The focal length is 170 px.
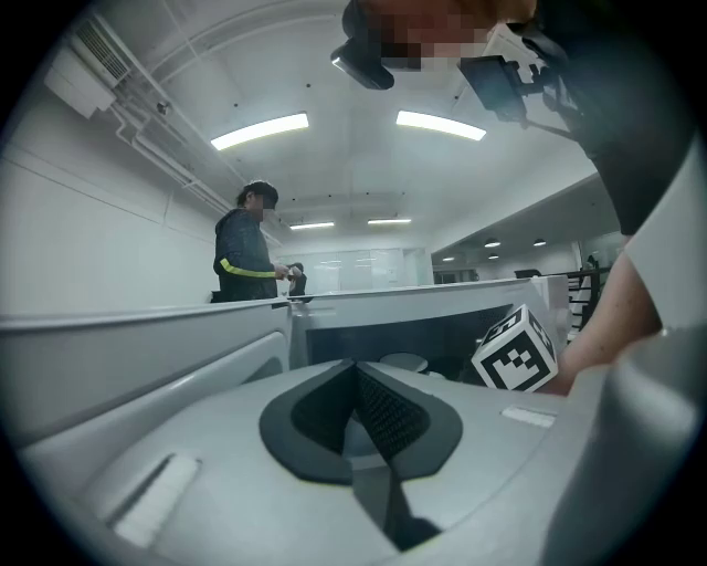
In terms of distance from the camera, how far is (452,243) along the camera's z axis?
4896 millimetres

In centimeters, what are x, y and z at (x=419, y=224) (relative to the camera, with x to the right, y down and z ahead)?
(254.7, -220.6, 613.3)

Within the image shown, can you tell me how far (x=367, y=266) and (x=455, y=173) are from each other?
12.998 ft

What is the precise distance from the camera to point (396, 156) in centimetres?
308.9

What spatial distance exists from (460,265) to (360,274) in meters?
3.986

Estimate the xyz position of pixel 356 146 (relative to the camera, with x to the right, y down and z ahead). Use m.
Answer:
(0.037, -2.694, 2.805)

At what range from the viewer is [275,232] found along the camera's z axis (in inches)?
222.63

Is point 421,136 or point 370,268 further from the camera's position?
point 370,268

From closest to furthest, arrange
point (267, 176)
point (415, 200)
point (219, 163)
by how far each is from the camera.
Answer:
point (219, 163), point (267, 176), point (415, 200)

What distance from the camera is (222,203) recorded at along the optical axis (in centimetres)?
252.3

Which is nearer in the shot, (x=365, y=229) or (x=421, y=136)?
(x=421, y=136)

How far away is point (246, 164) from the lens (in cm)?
279.7

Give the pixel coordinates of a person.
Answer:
(250, 260)

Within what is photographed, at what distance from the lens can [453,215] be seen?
183.58 inches

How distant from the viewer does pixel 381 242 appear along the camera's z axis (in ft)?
19.595

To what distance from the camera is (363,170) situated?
11.731 feet

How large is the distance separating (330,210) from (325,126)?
3.054 m

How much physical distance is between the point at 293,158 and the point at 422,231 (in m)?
5.075
